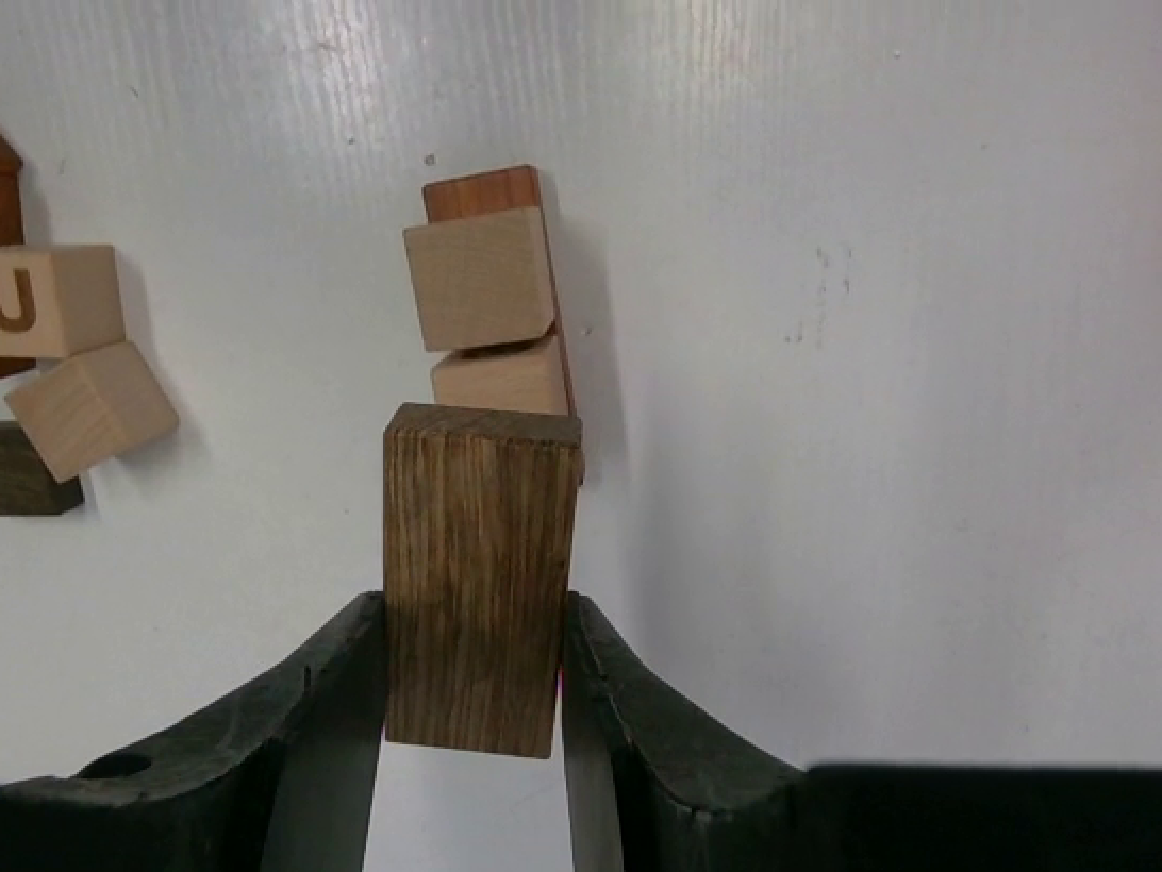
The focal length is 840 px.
- the light tan block seen at (101, 405) camera depth: 24.0cm
- required jaw opening for the light tan block seen at (101, 405): 4.0cm
- estimated width of the dark brown block seen at (479, 483): 2.8cm
